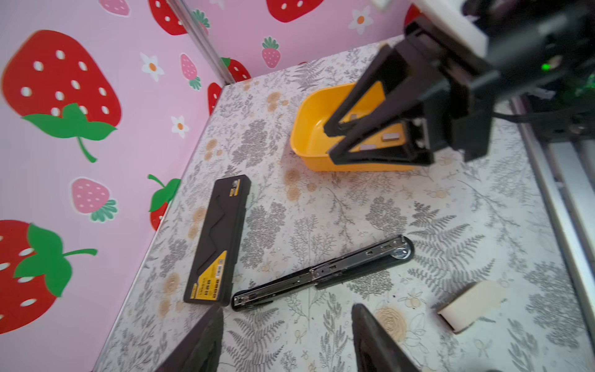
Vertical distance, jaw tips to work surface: 0.24 m
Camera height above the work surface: 0.34 m
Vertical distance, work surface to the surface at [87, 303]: 0.05 m
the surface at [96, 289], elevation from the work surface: 0.05 m
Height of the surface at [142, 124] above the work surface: 0.13 m
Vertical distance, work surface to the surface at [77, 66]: 0.28 m
